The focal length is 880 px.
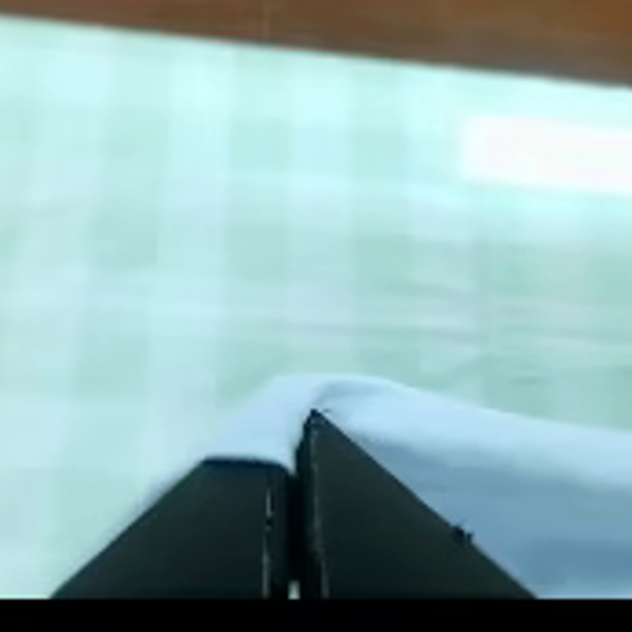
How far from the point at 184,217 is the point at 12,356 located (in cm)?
12.5

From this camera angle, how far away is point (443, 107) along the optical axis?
0.57 metres

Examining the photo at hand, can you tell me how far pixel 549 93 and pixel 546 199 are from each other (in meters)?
0.08

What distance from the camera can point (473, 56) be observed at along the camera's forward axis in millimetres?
591

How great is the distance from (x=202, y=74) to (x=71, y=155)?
10.0 cm

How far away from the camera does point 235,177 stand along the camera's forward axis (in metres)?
0.53

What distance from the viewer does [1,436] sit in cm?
44.0

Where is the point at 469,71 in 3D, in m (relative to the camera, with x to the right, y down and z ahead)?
(0.103, -0.165, 0.590)

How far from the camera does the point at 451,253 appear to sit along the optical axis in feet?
1.76

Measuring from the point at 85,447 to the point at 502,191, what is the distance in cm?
30.0

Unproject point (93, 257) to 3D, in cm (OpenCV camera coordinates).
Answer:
(-12.4, -3.3, 48.8)

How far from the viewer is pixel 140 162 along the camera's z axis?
517 mm

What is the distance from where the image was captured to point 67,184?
0.50 metres

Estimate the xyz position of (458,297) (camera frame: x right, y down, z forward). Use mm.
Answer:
(85, -11, 524)

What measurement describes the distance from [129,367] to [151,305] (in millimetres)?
38

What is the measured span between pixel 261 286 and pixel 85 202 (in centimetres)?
11.1

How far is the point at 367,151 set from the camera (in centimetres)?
55.1

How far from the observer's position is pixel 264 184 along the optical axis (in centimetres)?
52.8
